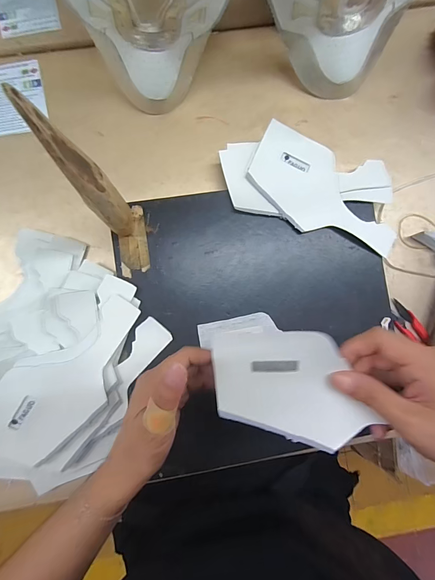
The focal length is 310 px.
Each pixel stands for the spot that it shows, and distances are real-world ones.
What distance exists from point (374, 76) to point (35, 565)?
2.015 feet

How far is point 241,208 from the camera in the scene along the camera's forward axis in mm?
351

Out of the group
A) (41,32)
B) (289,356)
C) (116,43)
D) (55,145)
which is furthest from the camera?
(41,32)

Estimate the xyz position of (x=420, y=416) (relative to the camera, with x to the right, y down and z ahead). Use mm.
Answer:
(131, 82, 202)

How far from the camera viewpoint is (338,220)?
1.167 feet

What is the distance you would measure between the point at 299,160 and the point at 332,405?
0.869 ft

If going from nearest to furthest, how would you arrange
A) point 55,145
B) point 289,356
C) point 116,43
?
point 55,145
point 289,356
point 116,43

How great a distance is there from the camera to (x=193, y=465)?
338mm

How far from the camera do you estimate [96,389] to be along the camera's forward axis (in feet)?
1.09

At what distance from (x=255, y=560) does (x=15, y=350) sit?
0.34 meters

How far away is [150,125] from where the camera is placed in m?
0.38

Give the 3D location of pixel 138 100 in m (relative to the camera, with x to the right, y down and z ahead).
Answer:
(-0.093, -0.223, 0.368)

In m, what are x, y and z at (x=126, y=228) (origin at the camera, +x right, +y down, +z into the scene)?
(-0.095, -0.064, 0.326)

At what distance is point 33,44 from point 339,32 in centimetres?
35.6

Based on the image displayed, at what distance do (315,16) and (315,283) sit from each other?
277 millimetres

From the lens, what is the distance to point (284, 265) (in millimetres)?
359

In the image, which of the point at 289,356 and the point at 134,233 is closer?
the point at 289,356

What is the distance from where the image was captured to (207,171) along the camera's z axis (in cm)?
38.3

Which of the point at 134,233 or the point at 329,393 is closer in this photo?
the point at 329,393

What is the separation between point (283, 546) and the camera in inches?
13.34

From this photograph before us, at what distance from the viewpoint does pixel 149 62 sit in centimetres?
32.9

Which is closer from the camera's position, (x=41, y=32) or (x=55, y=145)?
(x=55, y=145)

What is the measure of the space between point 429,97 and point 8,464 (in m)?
0.64
